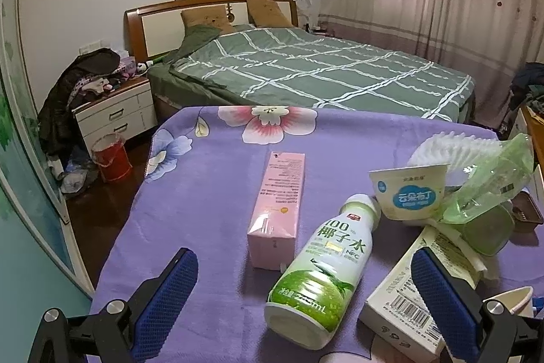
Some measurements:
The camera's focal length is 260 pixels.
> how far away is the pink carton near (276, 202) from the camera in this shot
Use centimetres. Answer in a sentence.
Relative to the camera, the pink carton near (276, 202) sits at a depth of 22.9 centimetres.
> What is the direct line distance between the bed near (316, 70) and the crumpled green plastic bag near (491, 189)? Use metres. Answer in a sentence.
Between the bed near (316, 70) and the crumpled green plastic bag near (491, 189), the distance is 1.348 metres.
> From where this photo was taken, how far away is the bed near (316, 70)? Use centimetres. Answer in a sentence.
The depth of the bed near (316, 70) is 138.0 centimetres.
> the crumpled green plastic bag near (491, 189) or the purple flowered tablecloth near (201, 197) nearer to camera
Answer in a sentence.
Of the crumpled green plastic bag near (491, 189) and the purple flowered tablecloth near (201, 197), the camera is closer to the crumpled green plastic bag.
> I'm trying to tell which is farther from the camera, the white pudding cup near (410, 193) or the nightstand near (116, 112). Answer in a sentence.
Between the white pudding cup near (410, 193) and the nightstand near (116, 112), the one lying at greater depth is the nightstand.
